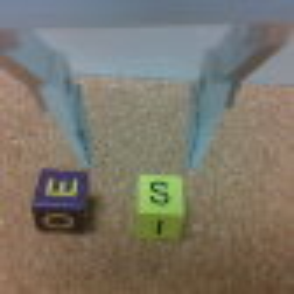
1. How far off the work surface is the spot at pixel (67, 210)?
0.031 m
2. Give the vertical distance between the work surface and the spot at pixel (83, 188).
0.035 m
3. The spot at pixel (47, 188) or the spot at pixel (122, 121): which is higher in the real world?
the spot at pixel (47, 188)
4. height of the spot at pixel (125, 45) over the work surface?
0.031 m
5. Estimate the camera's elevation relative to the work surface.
0.257 m
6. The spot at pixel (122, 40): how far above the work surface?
0.035 m
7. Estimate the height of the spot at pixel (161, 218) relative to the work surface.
0.028 m
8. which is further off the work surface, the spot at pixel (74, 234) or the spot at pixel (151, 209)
the spot at pixel (151, 209)
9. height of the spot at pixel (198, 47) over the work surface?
0.032 m
